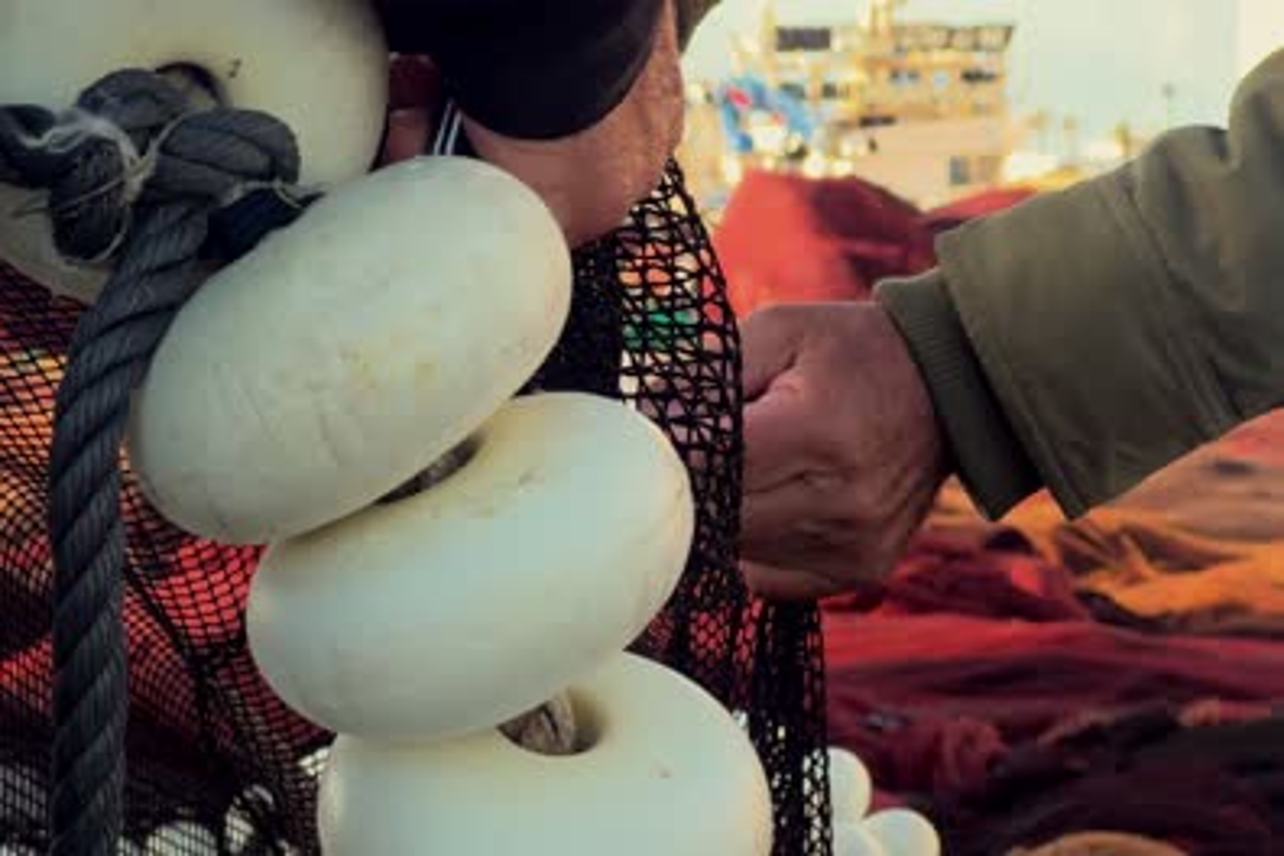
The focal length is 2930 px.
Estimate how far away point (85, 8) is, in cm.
89.1
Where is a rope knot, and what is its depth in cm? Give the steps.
Location: (163, 166)
Edges: (56, 163), (299, 166)
Size in the image = sqrt((299 - 56)**2 + (166 - 163)**2) = 243 px
True size ~ 7.4 cm
Depth = focal length * true size / size in the image = 2930 * 7.4 / 243 = 89.2 cm
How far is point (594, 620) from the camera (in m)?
0.931
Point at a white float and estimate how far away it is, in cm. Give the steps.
Location: (481, 578)
Edges: (273, 685), (682, 468)
Size in the image = sqrt((682 - 273)**2 + (685 - 468)**2) = 463 px
True size ~ 14.6 cm
Depth = focal length * true size / size in the image = 2930 * 14.6 / 463 = 92.4 cm
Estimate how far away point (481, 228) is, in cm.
90.5
